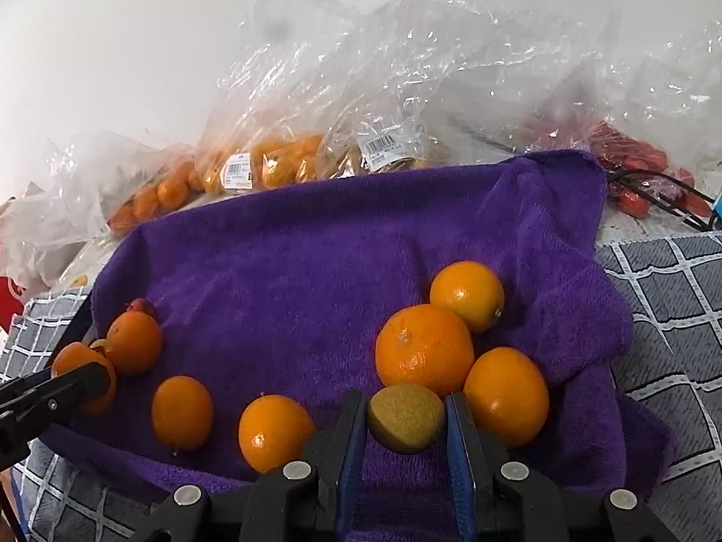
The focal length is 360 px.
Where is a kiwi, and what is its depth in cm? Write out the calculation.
Location: (406, 415)
Opposite edges: (406, 384), (406, 453)
Span in the image = 453 - 384 = 69 px
True span: about 2.2 cm
Distance from the camera = focal length * true span / span in the image = 360 * 2.2 / 69 = 11.5 cm
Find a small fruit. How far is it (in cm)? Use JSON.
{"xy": [276, 426], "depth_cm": 12.1}
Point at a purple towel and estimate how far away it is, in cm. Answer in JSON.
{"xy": [273, 291], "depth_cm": 21.5}
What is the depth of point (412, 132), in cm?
25.4
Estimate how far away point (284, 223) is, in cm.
25.2
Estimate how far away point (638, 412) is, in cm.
12.6
